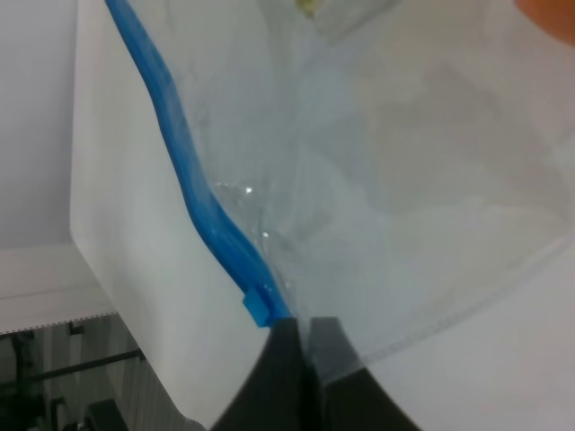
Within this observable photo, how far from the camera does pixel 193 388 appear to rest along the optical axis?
464mm

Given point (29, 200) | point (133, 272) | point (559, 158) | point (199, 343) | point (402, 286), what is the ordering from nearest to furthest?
point (559, 158) → point (402, 286) → point (199, 343) → point (133, 272) → point (29, 200)

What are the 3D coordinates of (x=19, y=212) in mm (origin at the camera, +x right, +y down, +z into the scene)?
(-344, -8, 707)

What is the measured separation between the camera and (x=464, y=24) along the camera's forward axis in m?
0.230

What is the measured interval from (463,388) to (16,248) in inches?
26.20

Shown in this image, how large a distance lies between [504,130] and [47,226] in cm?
66.8

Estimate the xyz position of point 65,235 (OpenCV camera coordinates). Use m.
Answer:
(-0.311, 0.024, 0.771)

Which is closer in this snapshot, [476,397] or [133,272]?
[476,397]

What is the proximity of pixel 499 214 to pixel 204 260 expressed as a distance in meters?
0.257

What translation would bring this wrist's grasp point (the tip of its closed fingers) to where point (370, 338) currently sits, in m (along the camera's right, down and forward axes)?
(0.040, 0.032, 0.164)

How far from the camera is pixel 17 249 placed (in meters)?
0.741

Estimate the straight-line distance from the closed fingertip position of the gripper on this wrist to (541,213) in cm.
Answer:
13.8

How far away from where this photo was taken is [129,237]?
1.818 feet

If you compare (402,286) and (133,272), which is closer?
(402,286)

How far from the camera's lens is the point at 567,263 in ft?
0.669

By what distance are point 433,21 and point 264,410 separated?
210mm

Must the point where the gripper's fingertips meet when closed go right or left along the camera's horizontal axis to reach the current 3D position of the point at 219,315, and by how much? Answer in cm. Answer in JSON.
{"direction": "left", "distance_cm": 5.5}

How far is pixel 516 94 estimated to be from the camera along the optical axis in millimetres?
215

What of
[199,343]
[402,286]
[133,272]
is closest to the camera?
[402,286]

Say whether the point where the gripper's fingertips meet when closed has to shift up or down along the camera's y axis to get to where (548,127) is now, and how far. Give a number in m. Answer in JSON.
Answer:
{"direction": "up", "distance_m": 0.065}

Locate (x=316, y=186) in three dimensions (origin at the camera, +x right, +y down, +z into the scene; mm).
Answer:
(18, -19, 311)

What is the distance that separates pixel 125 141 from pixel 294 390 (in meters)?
0.493

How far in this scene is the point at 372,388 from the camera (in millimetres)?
87

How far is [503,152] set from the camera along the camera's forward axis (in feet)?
0.729

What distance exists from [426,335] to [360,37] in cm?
15.1

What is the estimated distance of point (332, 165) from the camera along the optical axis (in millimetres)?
302

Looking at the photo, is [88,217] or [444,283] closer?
[444,283]
